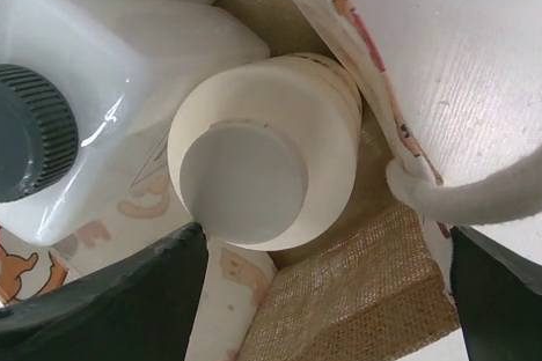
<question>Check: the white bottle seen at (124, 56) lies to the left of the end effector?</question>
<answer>Yes</answer>
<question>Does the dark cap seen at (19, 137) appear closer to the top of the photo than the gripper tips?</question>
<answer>Yes</answer>
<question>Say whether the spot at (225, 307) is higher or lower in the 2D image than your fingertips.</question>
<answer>Lower</answer>
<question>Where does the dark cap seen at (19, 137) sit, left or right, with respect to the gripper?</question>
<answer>Left</answer>
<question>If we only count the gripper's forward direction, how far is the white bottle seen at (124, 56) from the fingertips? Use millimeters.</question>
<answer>Around 22 mm</answer>
